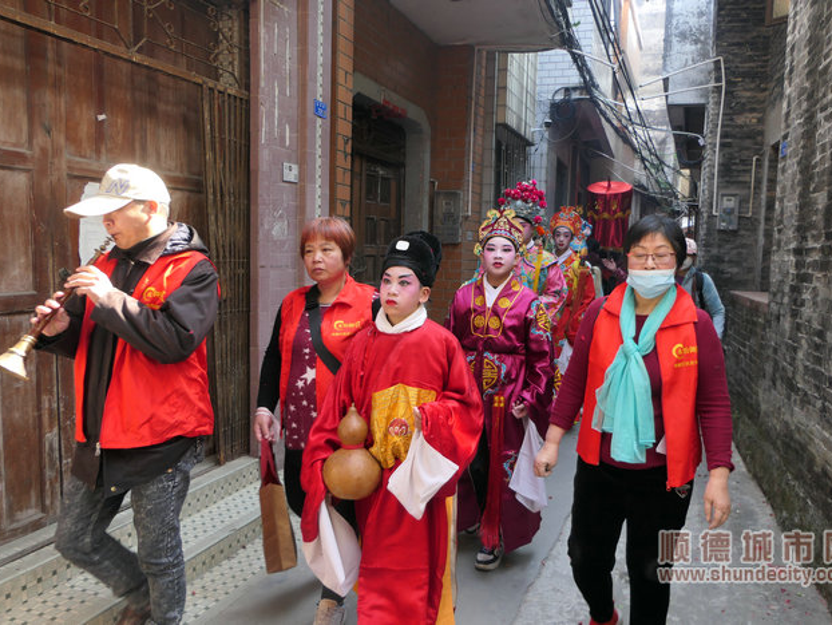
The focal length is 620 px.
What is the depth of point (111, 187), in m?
1.708
